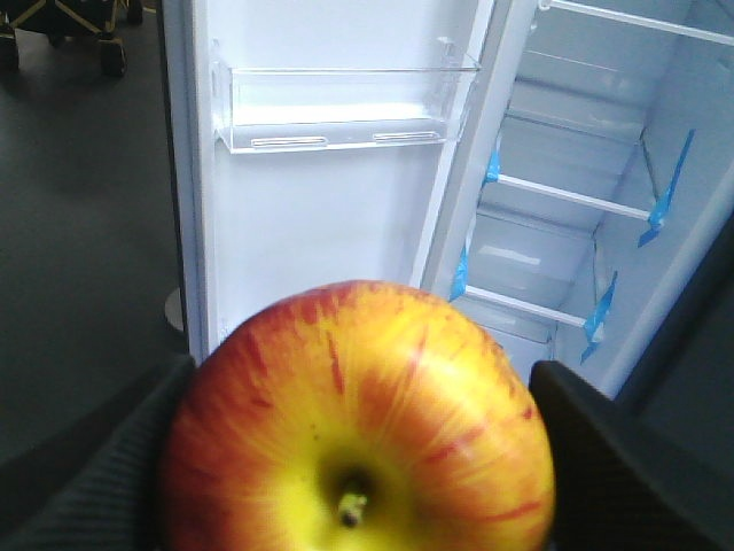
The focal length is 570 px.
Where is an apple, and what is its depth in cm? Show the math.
Location: (358, 419)
Edges: (176, 416), (539, 416)
Span in the image = 539 - 176 = 363 px
Actual span ≈ 5.9 cm
Depth = focal length · actual span / span in the image = 570 · 5.9 / 363 = 9.3 cm
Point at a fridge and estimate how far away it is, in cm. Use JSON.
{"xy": [521, 160], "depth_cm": 129.0}
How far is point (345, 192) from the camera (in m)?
0.743
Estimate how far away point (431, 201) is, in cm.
77.0
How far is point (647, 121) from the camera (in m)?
1.196
